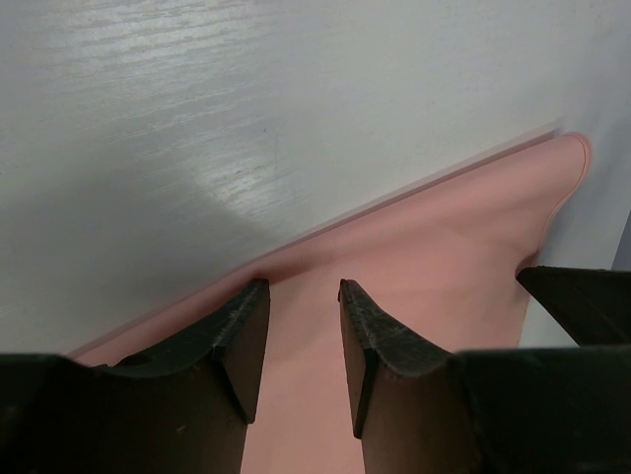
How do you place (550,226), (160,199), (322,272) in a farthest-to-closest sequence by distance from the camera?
1. (550,226)
2. (322,272)
3. (160,199)

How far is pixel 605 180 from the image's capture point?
0.351 m

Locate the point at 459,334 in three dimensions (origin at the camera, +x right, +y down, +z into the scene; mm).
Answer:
(102, 66, 276)

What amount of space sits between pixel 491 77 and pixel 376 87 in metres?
0.079

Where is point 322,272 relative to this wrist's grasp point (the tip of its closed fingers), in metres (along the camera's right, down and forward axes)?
(0.008, -0.004, 0.014)

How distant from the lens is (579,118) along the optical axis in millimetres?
266

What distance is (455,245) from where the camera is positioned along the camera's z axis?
0.224 metres

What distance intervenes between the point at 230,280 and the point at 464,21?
144 mm

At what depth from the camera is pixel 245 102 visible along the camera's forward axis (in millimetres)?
117

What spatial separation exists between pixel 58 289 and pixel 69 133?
4.3 centimetres

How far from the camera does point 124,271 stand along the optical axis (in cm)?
11.4

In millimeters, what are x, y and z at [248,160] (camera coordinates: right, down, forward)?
(-22, -27, 125)

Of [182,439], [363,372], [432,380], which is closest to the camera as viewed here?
[432,380]

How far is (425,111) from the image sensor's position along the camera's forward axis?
16.8 cm

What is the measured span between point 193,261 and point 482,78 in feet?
0.516

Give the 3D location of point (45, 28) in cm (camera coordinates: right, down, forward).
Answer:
(-5.9, -4.6, 8.3)

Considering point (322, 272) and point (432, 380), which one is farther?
point (322, 272)

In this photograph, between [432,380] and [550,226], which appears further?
[550,226]

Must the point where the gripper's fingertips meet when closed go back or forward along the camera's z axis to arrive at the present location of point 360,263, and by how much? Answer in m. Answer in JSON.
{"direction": "forward", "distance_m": 0.028}

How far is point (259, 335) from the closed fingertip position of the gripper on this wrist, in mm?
26

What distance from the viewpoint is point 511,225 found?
251 mm

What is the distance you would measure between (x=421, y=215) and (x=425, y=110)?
0.049 metres

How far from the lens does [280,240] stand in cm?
14.6

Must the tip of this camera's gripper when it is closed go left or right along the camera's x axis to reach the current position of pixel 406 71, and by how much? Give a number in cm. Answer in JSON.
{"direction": "right", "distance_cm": 4.1}

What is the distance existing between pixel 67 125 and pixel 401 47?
0.382ft

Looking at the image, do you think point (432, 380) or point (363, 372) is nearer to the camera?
point (432, 380)

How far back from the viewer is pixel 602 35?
24.1 cm
